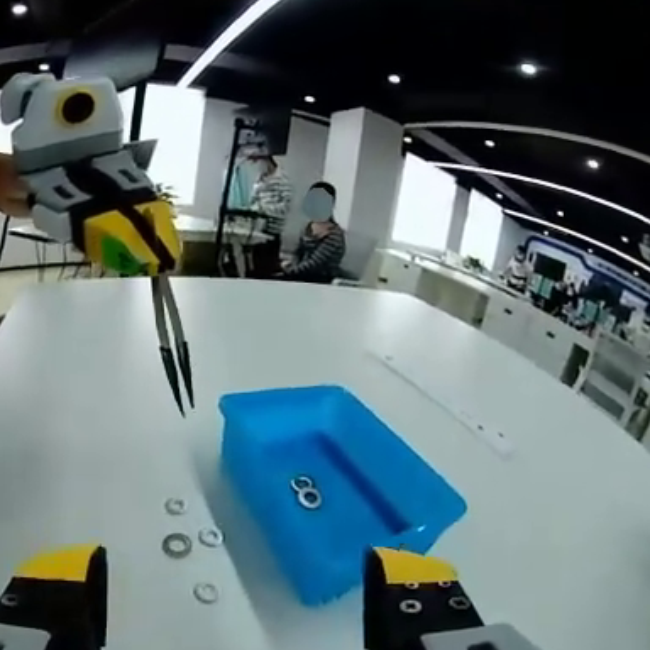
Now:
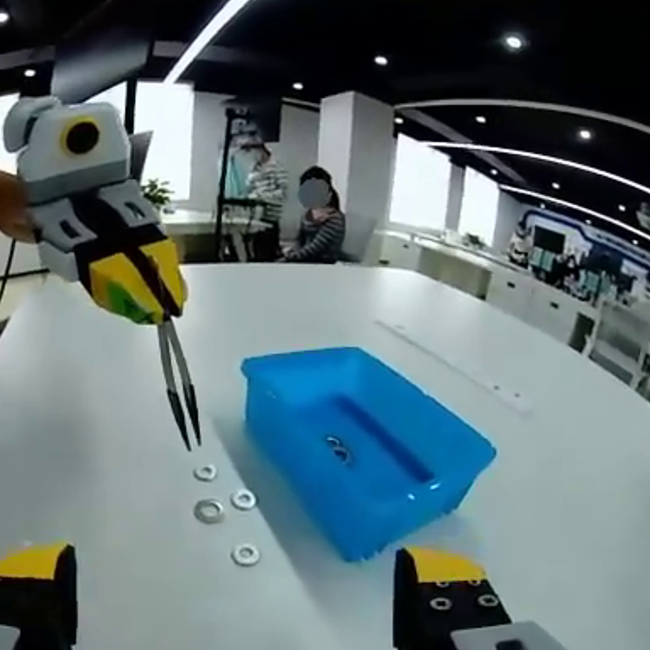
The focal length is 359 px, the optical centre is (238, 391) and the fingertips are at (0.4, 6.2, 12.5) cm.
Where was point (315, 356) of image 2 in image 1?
[294, 394]
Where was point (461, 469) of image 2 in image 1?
[430, 521]
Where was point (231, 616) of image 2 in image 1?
out of view
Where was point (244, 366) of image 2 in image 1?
[222, 402]
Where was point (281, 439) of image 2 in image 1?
[253, 479]
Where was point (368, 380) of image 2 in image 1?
[345, 419]
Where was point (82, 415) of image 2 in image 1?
[64, 428]
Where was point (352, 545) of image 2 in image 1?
[313, 590]
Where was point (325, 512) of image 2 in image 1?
[289, 556]
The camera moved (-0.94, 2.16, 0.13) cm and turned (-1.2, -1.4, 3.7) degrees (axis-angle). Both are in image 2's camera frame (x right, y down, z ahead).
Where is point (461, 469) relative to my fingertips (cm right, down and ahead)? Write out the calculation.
Match in image 1: (430, 521)
Lens distortion: too large to triangulate
Estimated depth ~ 17.4 cm
Right of the camera ~ 12.8 cm
Down from the camera ~ 4.5 cm
From the fingertips = (right, down, depth) - fingertips = (12.8, 4.5, 17.4) - (0.4, 6.2, 12.5) = (12.4, -1.7, 4.9) cm
Between the fingers? no
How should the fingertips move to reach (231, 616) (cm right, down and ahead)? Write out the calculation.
Match in image 1: out of view, so can't triangulate
Estimated depth ~ 14.9 cm
Right of the camera ~ -0.4 cm
Down from the camera ~ 10.9 cm
From the fingertips = (right, down, depth) - fingertips = (-0.4, 10.9, 14.9) - (0.4, 6.2, 12.5) = (-0.8, 4.7, 2.4) cm
Between the fingers? no
